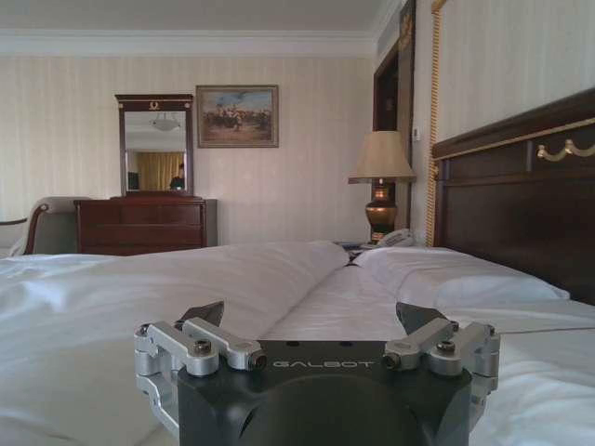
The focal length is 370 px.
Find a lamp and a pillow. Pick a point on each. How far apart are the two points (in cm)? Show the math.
Lamp: at (383, 164), depth ≈ 220.0 cm
Pillow: at (422, 276), depth ≈ 114.7 cm
Offset in the image plane ≈ 54.6 cm
Depth offset = 220.0 - 114.7 = 105.3 cm
Total distance = sqrt(offset in the image plane^2 + depth offset^2) = sqrt(54.6^2 + 105.3^2) = 118.6 cm
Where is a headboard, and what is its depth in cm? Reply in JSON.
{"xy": [515, 181], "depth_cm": 122.9}
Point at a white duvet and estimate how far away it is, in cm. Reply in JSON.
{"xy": [72, 308], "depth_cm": 56.9}
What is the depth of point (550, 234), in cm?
106.7
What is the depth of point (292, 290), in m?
1.052
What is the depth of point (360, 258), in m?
1.707
